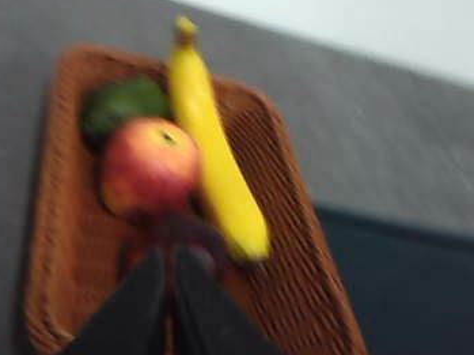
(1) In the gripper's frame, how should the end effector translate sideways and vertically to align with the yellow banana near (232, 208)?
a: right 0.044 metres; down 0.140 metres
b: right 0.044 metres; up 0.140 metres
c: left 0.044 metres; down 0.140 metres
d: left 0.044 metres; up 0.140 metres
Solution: a
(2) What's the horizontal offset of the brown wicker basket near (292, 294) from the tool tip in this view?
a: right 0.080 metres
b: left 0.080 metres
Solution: a
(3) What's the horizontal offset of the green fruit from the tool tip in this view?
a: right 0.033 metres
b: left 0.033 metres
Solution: b
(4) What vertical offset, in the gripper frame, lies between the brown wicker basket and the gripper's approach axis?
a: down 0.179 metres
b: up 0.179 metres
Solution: a
